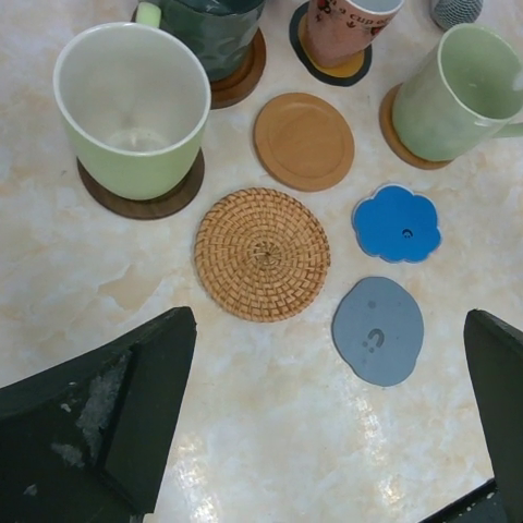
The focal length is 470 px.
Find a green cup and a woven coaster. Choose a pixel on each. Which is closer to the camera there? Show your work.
Green cup: pixel (483, 98), depth: about 41.8 cm
Woven coaster: pixel (262, 256), depth: about 37.0 cm
Comparison: 37.0 < 41.8
Closer to the camera: woven coaster
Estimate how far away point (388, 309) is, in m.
0.401
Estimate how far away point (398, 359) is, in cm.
39.5
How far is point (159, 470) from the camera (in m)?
0.122
